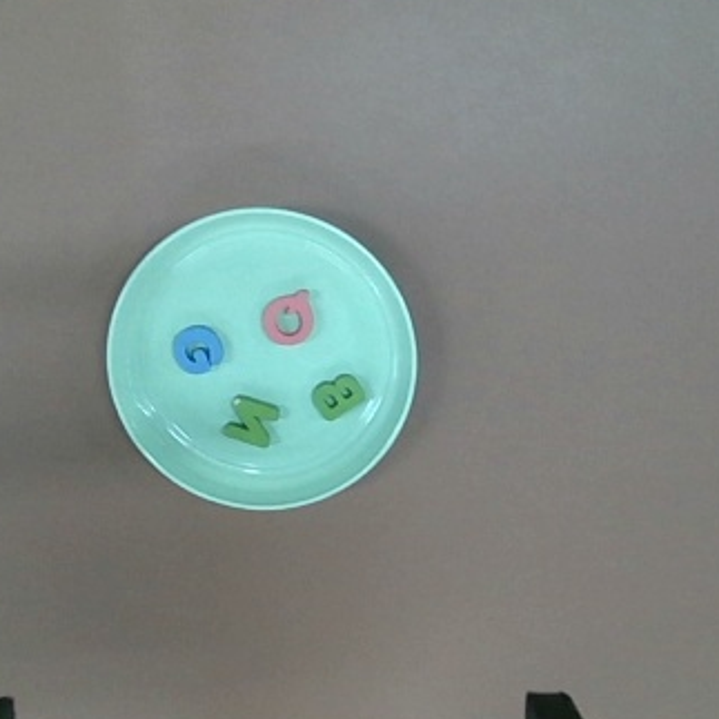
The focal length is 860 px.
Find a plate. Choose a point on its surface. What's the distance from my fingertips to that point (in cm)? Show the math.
Where the fingertips would meet: at (271, 711), depth ≈ 16.4 cm
Plate: at (261, 348), depth ≈ 57.1 cm
Ahead = object depth - fingertip depth = 57.1 - 16.4 = 40.7 cm
Right of the fingertips ≈ -3.3 cm
Down from the fingertips ≈ -9.2 cm
Distance = √(ahead² + right² + down²) = √(40.7² + (-3.3)² + (-9.2)²) = 41.9 cm
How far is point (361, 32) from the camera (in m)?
0.52
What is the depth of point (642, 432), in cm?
58.7
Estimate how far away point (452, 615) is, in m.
0.62
